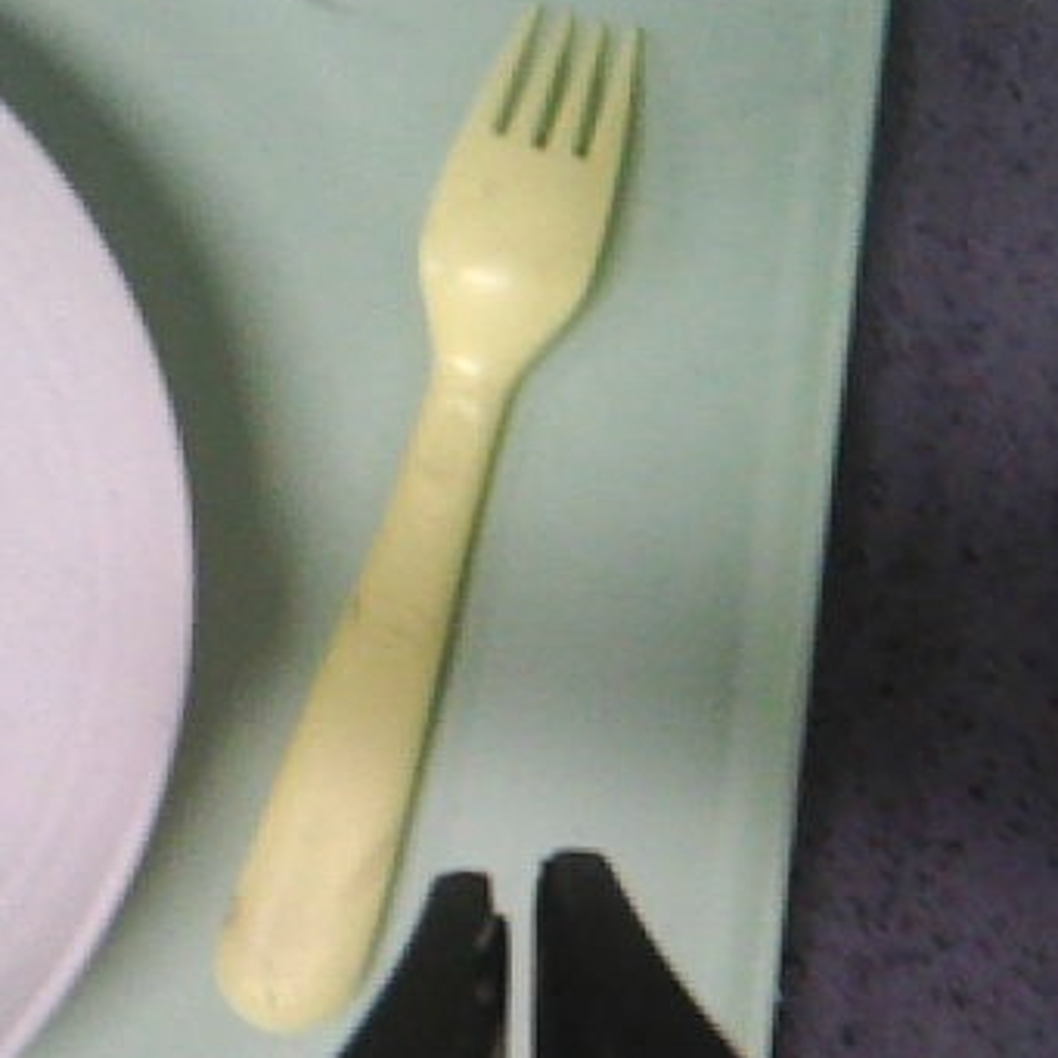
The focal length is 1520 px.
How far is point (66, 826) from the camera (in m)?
0.214
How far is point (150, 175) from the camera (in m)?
0.234
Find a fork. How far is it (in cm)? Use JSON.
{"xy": [516, 224], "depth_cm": 22.8}
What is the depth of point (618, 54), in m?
0.233
